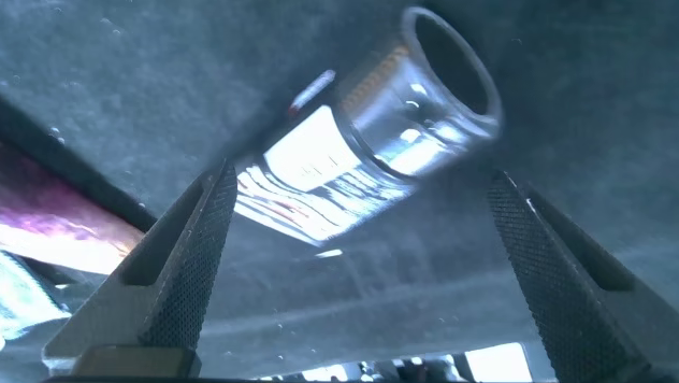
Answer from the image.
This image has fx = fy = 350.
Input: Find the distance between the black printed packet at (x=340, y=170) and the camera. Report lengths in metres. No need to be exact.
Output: 0.11 metres
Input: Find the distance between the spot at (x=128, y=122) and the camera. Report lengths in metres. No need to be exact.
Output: 0.15 metres
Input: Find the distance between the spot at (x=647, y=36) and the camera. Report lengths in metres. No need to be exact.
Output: 0.12 metres
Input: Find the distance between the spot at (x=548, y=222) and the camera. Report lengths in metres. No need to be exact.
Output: 0.10 metres
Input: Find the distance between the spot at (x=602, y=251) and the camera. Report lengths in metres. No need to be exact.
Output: 0.09 metres
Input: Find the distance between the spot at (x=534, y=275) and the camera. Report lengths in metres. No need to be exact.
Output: 0.10 metres
